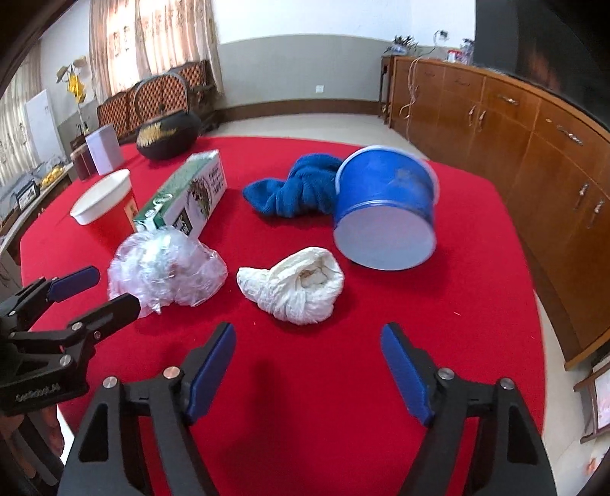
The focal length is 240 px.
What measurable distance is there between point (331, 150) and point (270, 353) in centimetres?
32.5

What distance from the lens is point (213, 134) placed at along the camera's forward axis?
197.1 cm

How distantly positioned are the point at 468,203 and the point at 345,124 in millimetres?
2138

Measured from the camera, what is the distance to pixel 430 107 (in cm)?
118.5

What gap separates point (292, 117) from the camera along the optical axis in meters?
2.157

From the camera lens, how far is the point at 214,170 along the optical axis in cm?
23.5

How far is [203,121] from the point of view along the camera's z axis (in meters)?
1.763

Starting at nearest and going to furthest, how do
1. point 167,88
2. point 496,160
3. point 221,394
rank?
point 221,394 < point 496,160 < point 167,88

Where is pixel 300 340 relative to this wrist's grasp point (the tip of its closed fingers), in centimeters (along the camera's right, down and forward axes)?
(-0.5, 1.2, 1.3)

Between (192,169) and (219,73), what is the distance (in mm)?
2568

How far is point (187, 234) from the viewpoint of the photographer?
0.194 meters

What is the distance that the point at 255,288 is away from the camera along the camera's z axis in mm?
143

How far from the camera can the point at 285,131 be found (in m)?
1.842

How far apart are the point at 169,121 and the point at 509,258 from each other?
22.35 inches

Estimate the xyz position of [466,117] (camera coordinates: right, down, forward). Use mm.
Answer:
(889, -815, 895)

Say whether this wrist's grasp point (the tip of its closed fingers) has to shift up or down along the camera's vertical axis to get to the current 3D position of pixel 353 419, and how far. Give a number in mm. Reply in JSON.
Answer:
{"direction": "down", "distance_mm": 50}

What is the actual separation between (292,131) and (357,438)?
213.3cm

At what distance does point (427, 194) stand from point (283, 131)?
2.067m

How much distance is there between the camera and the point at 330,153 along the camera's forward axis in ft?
1.114

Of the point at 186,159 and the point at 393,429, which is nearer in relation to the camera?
the point at 393,429

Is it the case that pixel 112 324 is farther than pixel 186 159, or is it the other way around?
pixel 186 159

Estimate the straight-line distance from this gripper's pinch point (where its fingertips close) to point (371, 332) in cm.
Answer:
4.3

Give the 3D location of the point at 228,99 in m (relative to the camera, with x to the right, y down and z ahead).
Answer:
(-0.867, -1.792, 2.007)

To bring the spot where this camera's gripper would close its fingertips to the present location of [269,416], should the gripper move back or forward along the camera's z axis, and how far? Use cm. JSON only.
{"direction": "back", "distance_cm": 2.0}

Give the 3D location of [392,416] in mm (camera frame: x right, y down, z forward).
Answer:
(48, 86, 105)

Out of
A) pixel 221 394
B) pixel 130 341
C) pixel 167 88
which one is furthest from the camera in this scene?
pixel 167 88
